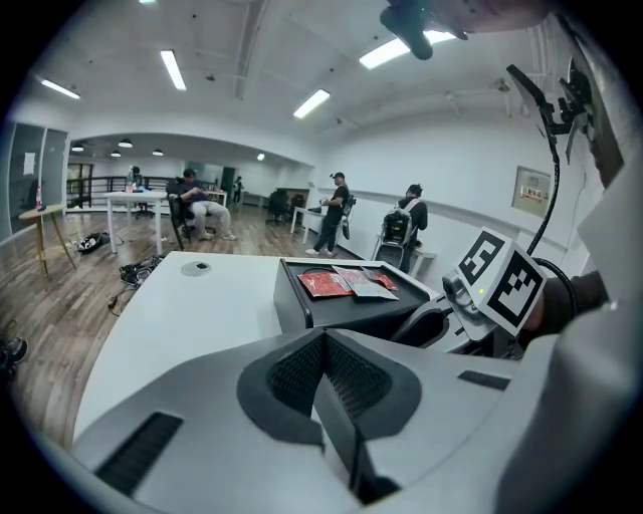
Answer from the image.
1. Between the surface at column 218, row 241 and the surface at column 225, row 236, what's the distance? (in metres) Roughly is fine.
0.2 m
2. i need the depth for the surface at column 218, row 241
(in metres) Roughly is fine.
2.2 m
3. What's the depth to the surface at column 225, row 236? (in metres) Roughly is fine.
2.4 m
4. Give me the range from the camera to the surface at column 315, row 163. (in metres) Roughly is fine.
4.1 m
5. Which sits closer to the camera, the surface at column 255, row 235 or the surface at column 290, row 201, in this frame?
the surface at column 255, row 235
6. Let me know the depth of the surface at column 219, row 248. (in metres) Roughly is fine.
2.0 m
